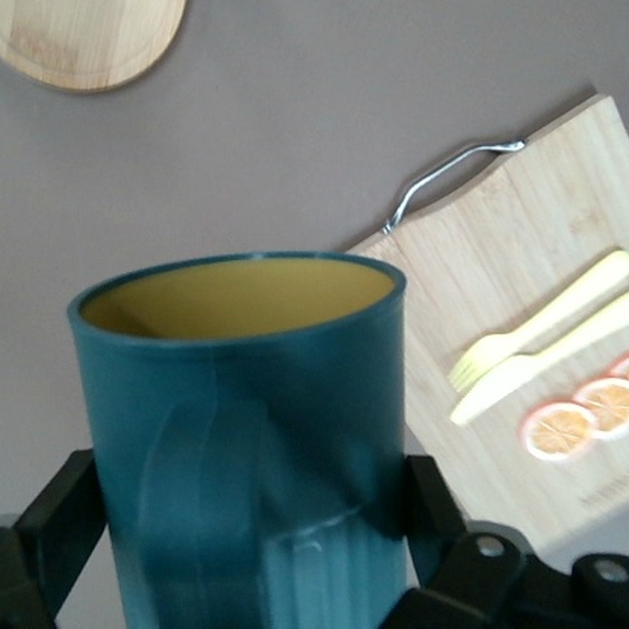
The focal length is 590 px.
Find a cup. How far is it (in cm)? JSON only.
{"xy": [244, 372], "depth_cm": 11.2}
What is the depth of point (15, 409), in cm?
44.6
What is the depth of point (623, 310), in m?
0.44
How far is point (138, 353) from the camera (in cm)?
11.5
